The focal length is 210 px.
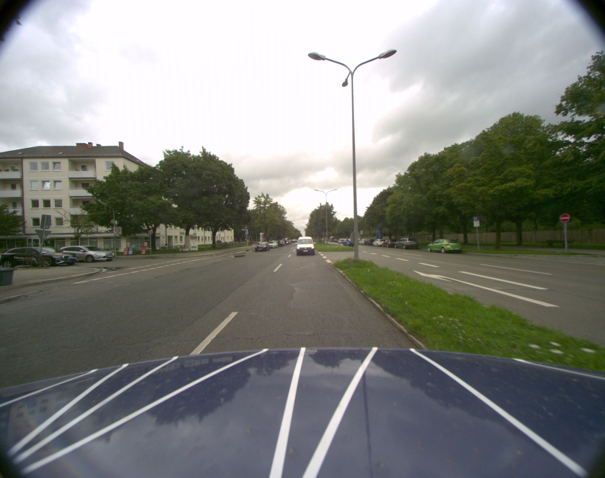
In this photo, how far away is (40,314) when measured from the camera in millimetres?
5457

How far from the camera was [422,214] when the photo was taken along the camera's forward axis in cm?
2987

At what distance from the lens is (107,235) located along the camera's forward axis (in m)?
33.2

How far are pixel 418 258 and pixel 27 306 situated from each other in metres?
20.0

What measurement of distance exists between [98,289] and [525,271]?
18.4m

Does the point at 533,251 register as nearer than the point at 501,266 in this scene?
No

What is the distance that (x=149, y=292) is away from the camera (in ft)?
24.4

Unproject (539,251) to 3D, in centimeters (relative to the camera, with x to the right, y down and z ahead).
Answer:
(1944, 87, 1748)

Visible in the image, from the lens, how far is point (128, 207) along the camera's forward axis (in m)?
23.5

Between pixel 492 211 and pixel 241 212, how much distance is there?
33711 mm

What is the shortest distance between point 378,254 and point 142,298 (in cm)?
1785

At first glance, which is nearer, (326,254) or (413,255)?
(413,255)

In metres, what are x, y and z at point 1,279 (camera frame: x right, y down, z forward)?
(-11.14, 1.41, 7.84)

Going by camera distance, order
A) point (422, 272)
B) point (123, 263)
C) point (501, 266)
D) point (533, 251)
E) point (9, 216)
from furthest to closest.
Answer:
point (9, 216) → point (533, 251) → point (123, 263) → point (501, 266) → point (422, 272)

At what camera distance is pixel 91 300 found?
6.75m

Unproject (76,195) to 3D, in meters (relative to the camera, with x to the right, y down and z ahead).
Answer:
(-36.05, -7.30, 33.69)

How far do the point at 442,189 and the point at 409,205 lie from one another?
400 cm

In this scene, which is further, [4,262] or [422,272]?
[4,262]

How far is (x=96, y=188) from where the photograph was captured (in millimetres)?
25498

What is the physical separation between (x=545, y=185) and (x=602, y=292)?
60.3 feet

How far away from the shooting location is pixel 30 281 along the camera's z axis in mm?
9813

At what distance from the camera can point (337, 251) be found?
78.3 ft

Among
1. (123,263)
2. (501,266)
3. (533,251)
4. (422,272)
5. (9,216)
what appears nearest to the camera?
(422,272)
